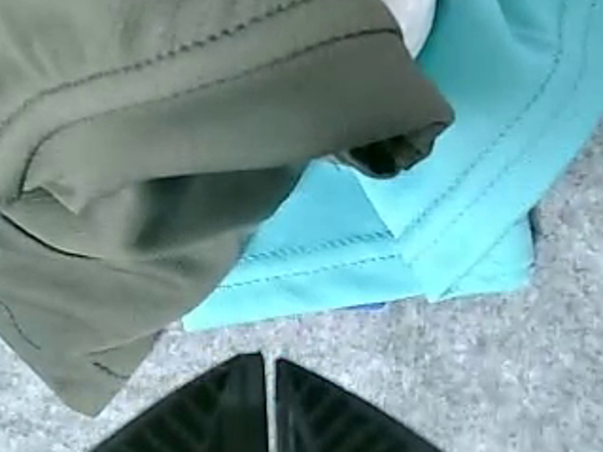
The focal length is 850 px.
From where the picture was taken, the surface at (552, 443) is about 23.2 cm away.
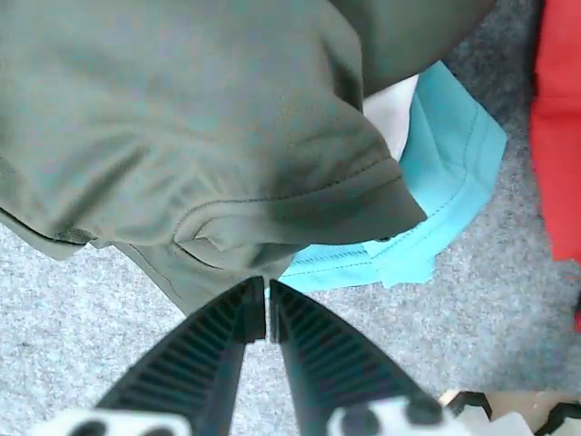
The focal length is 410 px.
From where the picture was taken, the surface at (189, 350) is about 9.6 cm away.
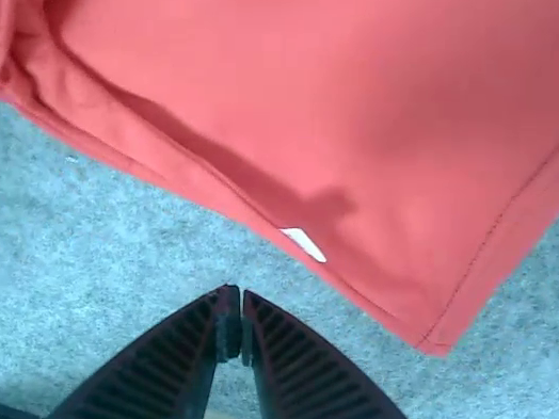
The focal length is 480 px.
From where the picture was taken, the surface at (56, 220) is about 19.9 cm away.
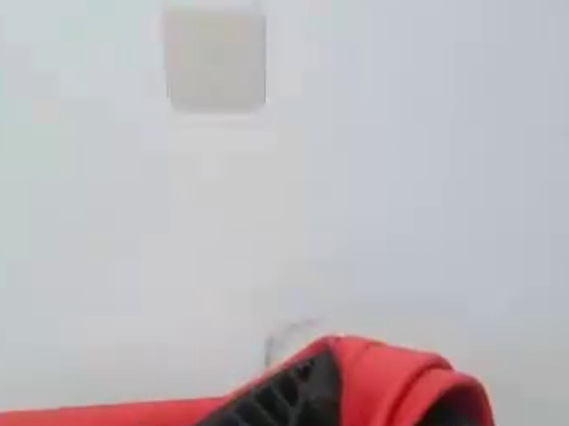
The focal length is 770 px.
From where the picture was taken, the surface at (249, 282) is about 51.4 cm away.
